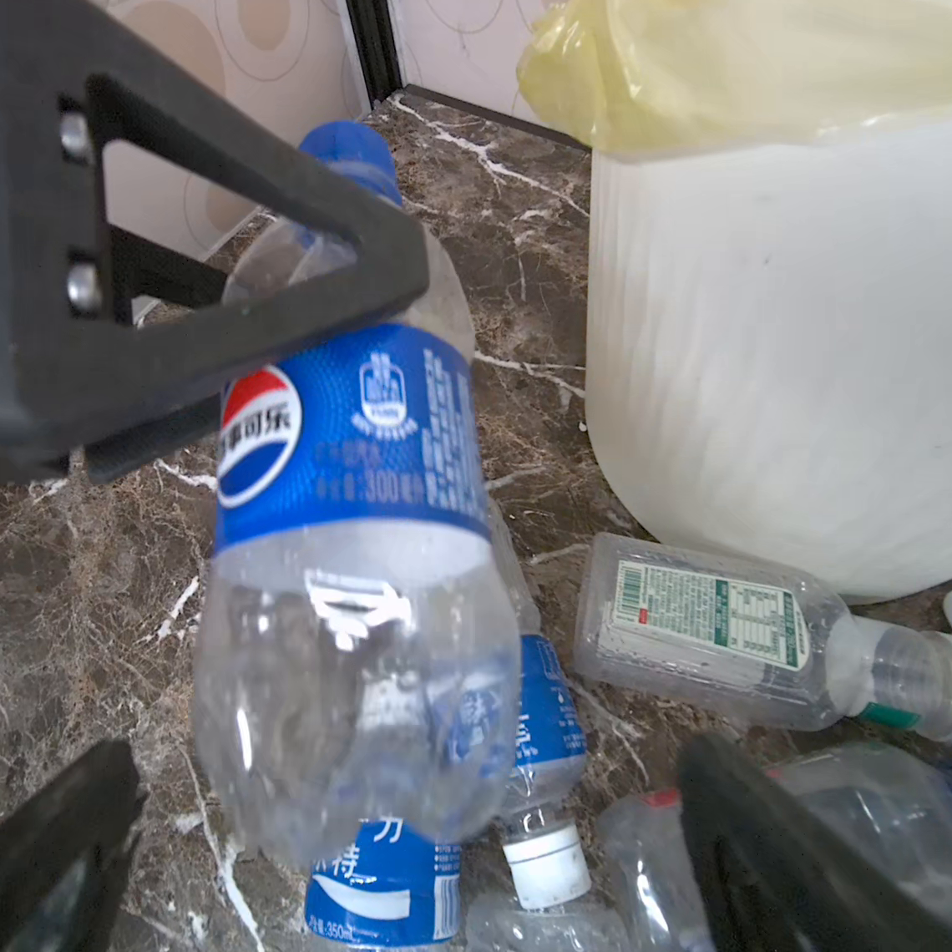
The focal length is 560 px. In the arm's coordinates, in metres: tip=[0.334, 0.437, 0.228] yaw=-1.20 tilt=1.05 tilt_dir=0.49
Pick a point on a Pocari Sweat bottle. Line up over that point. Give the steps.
Pocari Sweat bottle: at (383, 894)
Spot straight below the gripper: (401, 766)
Offset right in the image ≈ -0.038 m
Offset up in the image ≈ -0.027 m
Image right, in the arm's axes = (cos(yaw), sin(yaw)) = (cos(-1.20), sin(-1.20)) = (0.362, -0.932)
Image up, in the arm's axes = (-sin(yaw), cos(yaw)) = (0.932, 0.362)
Move = offset right × image right + offset up × image up = -0.038 × (0.362, -0.932) + (-0.027) × (0.932, 0.362) = (-0.039, 0.026) m
Goal = tip + move = (0.334, 0.437) + (-0.039, 0.026) = (0.295, 0.463) m
Distance to move = √((-0.039)² + 0.026²) = 0.047 m
Already lined up (within 0.02 m)? 0.047 ≥ 0.02, so no
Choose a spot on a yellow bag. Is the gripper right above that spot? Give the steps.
Yellow bag: at (701, 48)
Spot straight below the gripper: (401, 766)
Offset right in the image ≈ 0.071 m
Offset up in the image ≈ 0.116 m
Image right, in the arm's axes = (cos(yaw), sin(yaw)) = (cos(-1.20), sin(-1.20)) = (0.362, -0.932)
Image up, in the arm's axes = (-sin(yaw), cos(yaw)) = (0.932, 0.362)
Move = offset right × image right + offset up × image up = 0.071 × (0.362, -0.932) + 0.116 × (0.932, 0.362) = (0.134, -0.024) m
Goal = tip + move = (0.334, 0.437) + (0.134, -0.024) = (0.468, 0.413) m
Distance to move = √(0.134² + (-0.024)²) = 0.136 m
Lined up (within 0.02 m)? 0.136 ≥ 0.02, so no
